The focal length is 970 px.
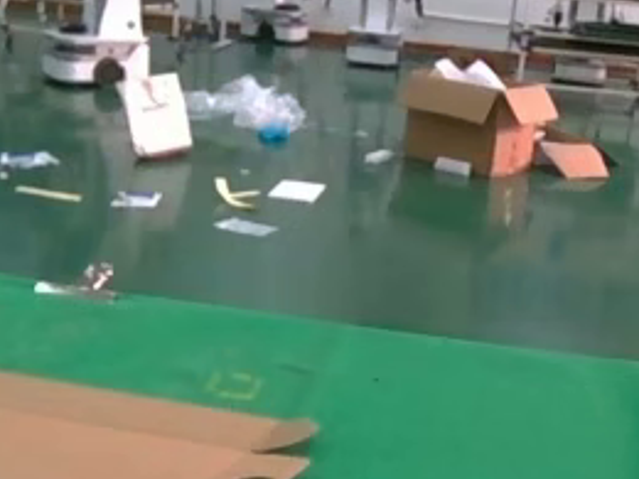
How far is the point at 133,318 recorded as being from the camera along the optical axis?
2.864ft

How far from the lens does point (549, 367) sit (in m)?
0.810

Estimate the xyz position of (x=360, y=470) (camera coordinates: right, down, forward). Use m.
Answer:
(0.028, 0.155, 0.643)

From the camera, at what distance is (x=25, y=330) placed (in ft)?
2.742

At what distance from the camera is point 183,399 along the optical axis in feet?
2.393

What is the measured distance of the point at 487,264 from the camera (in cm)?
239.8

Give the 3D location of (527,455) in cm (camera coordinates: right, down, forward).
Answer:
(14.7, 15.4, 66.8)

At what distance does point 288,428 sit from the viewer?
677 mm

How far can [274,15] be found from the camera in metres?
5.266

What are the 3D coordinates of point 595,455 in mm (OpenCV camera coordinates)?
(199, 156, 670)

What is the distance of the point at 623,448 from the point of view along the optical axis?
2.229 ft

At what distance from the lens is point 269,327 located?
2.847 ft
